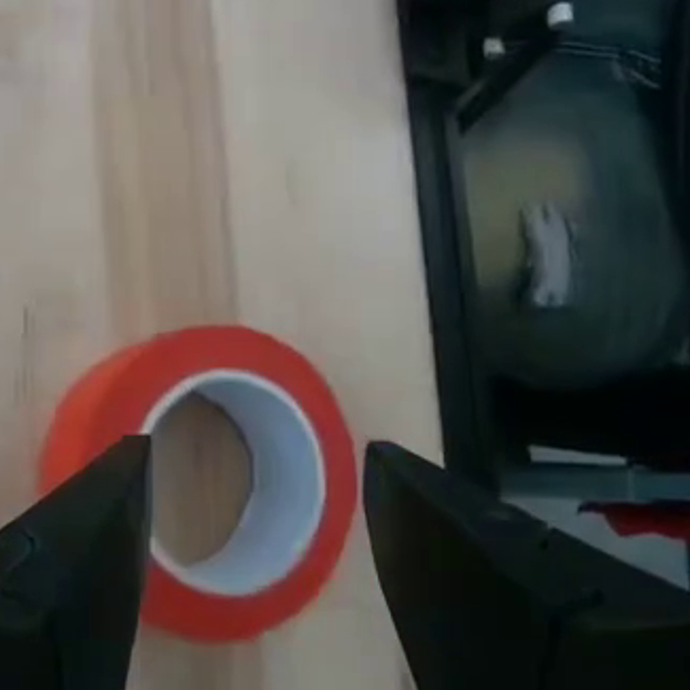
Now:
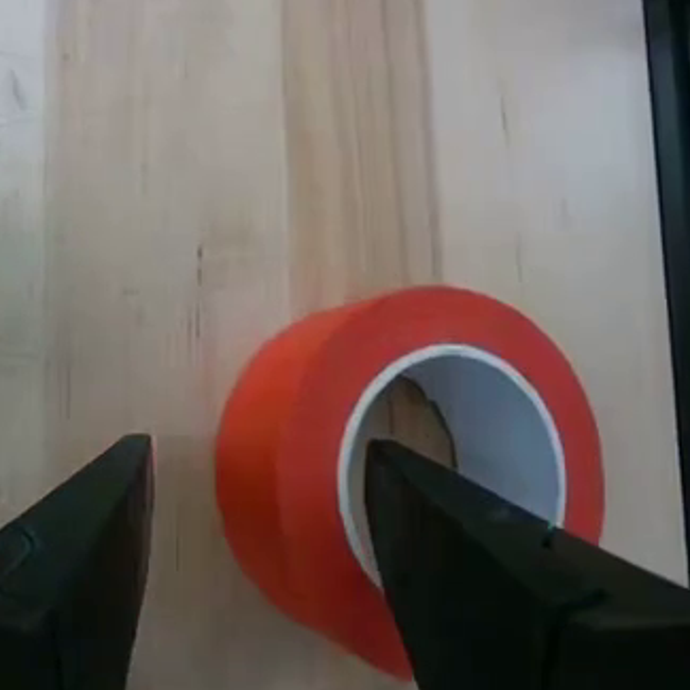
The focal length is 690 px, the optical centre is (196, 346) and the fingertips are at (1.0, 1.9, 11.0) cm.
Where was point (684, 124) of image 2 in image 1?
[442, 192]
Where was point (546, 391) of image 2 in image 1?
[305, 416]
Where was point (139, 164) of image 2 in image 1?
out of view
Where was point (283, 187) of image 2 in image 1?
[99, 254]
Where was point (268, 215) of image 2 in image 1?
[87, 280]
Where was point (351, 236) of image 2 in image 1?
[158, 292]
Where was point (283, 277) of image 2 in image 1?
[100, 329]
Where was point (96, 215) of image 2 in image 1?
out of view
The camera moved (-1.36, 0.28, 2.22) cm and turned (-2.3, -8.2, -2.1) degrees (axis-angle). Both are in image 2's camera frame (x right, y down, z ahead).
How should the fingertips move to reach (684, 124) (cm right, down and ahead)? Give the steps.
In image 1: (442, 192)
Lens distortion: small
Corrected for the turn = (442, 192) rotated by (2.3, 8.2, 2.1) degrees = (570, 163)
Parallax in x = 570 - 684 = -114 px
Pixels from centre = 570 - 196 = 374 px
Depth = (focal length * move right - pixels from centre * move ahead) / parallax = (690 * (-1.36) - 374 * 2.22) / (-114) = (-938.4 - 830.28) / (-114) = -1768.68 / (-114) = 15.5 cm
Right of the camera ~ 11.1 cm
Down from the camera ~ -5.1 cm
From the fingertips = (right, down, depth) - fingertips = (11.1, -5.1, 15.5) - (1.0, 1.9, 11.0) = (10.1, -7.0, 4.5) cm
Between the fingers? no
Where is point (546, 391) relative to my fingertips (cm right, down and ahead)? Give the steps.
In image 1: (305, 416)
Lens distortion: small
Corrected for the turn = (305, 416) rotated by (2.3, 8.2, 2.1) degrees = (406, 396)
Parallax in x = 406 - 546 = -140 px
Pixels from centre = 406 - 196 = 210 px
Depth = (focal length * move right - pixels from centre * move ahead) / parallax = (690 * (-1.36) - 210 * 2.22) / (-140) = (-938.4 - 466.2) / (-140) = -1404.6 / (-140) = 10.0 cm
Right of the camera = (x - centre x) * depth / focal length = (546 - 196) * 10.0 / 690 = 5.1 cm
Down from the camera = (y - centre y) * depth / focal length = (391 - 346) * 10.0 / 690 = 0.7 cm
From the fingertips = (right, down, depth) - fingertips = (5.1, 0.7, 10.0) - (1.0, 1.9, 11.0) = (4.1, -1.2, -1.0) cm
Between the fingers? maybe
